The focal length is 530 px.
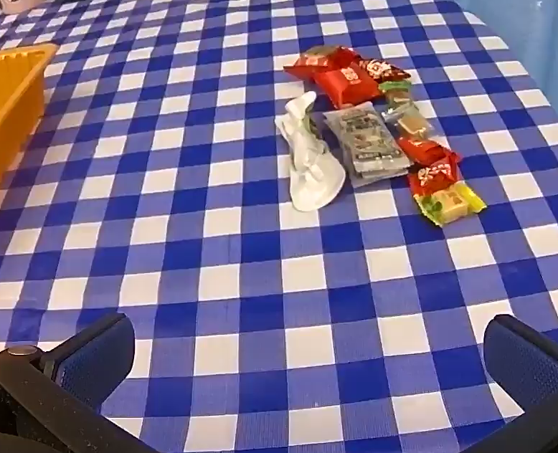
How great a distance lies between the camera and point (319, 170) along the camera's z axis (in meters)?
0.397

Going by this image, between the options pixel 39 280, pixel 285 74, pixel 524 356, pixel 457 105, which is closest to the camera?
pixel 524 356

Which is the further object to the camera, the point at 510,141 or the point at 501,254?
the point at 510,141

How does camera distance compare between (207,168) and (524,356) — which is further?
(207,168)

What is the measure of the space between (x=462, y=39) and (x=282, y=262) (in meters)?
0.344

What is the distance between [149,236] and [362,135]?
0.179 m

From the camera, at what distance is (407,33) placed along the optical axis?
0.549 metres

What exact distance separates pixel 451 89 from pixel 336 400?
31.9cm

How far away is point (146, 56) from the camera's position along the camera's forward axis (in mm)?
581

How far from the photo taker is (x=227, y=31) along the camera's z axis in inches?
23.42

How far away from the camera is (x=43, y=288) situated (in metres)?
0.369

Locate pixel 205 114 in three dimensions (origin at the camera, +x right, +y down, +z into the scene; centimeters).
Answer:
(-6.9, -10.4, 49.1)

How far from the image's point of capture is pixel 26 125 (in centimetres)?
49.2

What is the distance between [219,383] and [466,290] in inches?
6.41

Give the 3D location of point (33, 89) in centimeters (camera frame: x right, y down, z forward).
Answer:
(-24.8, -13.2, 48.5)

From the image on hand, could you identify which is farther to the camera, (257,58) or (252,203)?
(257,58)

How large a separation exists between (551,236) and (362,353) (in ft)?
0.522

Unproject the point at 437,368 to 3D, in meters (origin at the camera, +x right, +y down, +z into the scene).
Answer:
(0.090, 0.082, 0.290)

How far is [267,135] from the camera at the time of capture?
1.500 feet

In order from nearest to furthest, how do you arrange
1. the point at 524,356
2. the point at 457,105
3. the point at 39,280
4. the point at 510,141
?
the point at 524,356, the point at 39,280, the point at 510,141, the point at 457,105

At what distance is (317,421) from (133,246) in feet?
0.628

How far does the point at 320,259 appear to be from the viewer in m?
0.358

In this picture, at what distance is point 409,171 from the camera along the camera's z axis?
0.396 m
